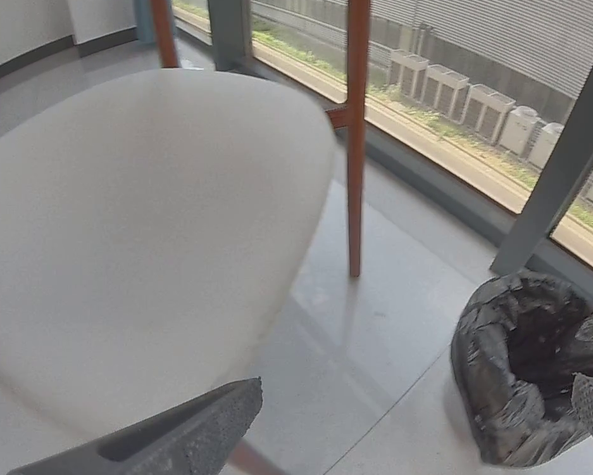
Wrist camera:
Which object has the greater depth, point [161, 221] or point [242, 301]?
Point [161, 221]

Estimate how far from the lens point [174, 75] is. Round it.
15 inches

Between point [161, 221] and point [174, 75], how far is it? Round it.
10 inches

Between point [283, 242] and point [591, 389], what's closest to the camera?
Point [591, 389]

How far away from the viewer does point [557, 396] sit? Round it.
12 inches

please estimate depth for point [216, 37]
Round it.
53 inches

